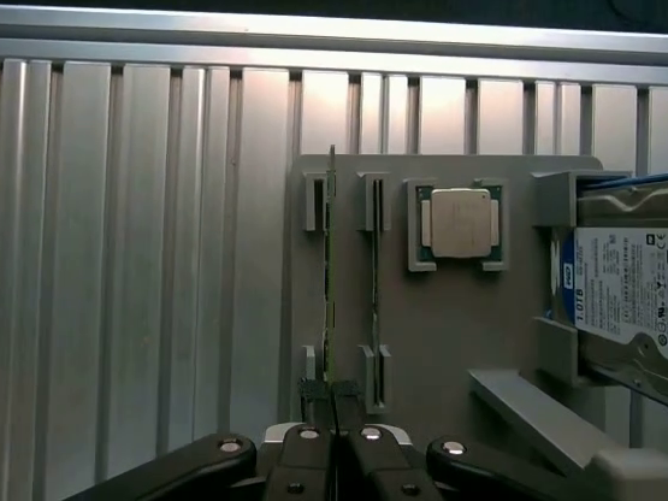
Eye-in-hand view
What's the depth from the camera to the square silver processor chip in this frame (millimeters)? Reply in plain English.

The camera's distance to the square silver processor chip comes out to 296 millimetres.

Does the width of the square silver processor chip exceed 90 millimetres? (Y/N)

N

